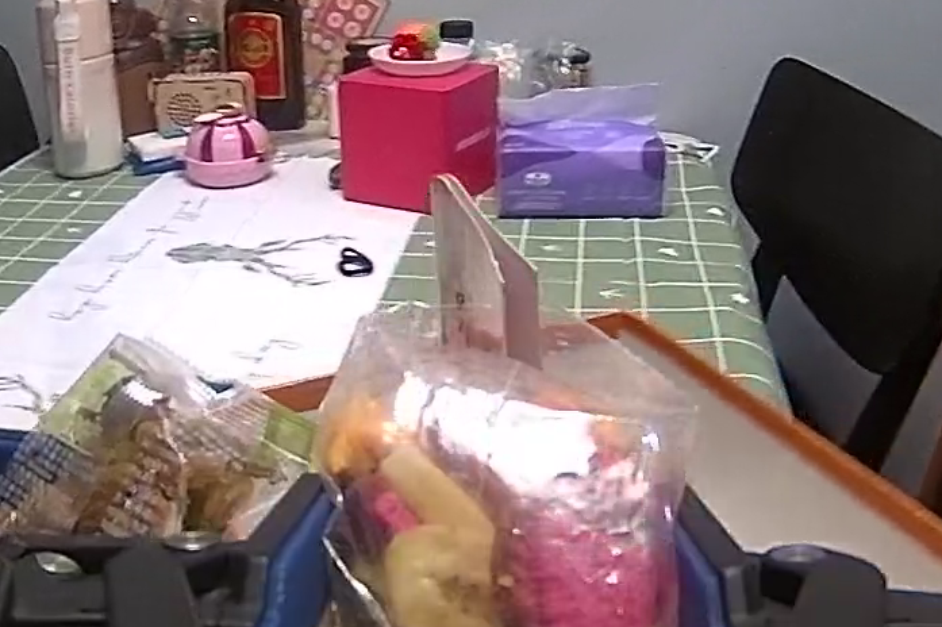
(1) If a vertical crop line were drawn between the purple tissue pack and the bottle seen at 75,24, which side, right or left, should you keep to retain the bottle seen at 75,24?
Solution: left
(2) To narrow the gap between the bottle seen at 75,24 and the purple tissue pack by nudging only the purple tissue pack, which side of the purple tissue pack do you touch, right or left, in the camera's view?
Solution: right
